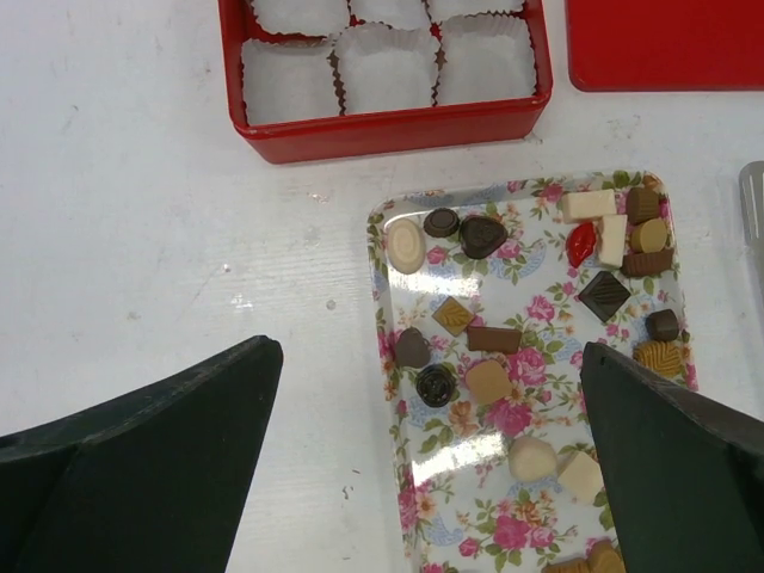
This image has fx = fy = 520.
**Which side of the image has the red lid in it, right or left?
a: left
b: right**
b

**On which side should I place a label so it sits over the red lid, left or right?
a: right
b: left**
a

